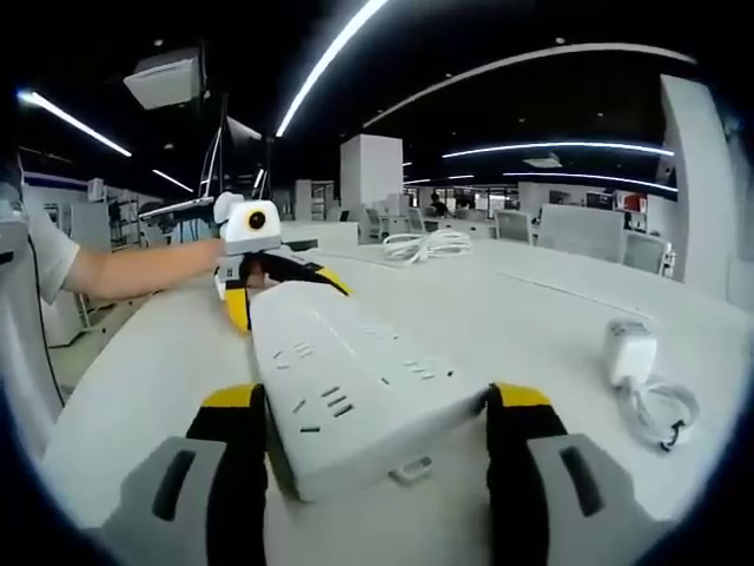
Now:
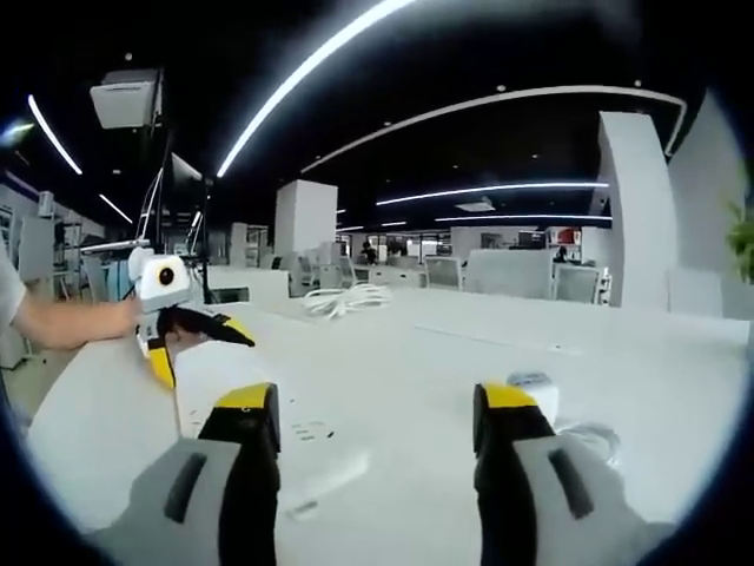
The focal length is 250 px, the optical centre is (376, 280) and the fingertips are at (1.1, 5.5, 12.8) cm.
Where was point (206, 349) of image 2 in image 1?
[289, 289]
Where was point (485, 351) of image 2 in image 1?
[574, 304]
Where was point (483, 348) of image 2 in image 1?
[571, 300]
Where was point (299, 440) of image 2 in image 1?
[418, 379]
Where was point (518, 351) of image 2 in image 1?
[604, 308]
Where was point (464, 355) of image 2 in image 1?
[555, 306]
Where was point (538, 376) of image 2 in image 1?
[637, 326]
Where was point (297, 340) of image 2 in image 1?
[383, 282]
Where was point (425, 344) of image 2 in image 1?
[515, 291]
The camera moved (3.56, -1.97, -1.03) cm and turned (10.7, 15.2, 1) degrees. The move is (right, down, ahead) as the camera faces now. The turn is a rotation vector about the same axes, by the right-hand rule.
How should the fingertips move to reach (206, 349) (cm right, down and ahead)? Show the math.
Same point in image 1: (289, 289)
Lens distortion: too large to triangulate
Estimated depth ≈ 20.3 cm
Right of the camera ≈ -17.2 cm
Down from the camera ≈ 7.0 cm
Offset = (right, down, depth) - fingertips = (-17.2, 7.0, 20.3) - (1.1, 5.5, 12.8) = (-18.3, 1.5, 7.5) cm
Between the fingers? no
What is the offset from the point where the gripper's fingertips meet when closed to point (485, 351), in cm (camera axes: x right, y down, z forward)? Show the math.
Same point in image 1: (574, 304)
Lens distortion: too large to triangulate
Estimated depth ≈ 30.6 cm
Right of the camera ≈ 14.9 cm
Down from the camera ≈ 9.7 cm
Offset = (right, down, depth) - fingertips = (14.9, 9.7, 30.6) - (1.1, 5.5, 12.8) = (13.8, 4.2, 17.8) cm
Between the fingers? no
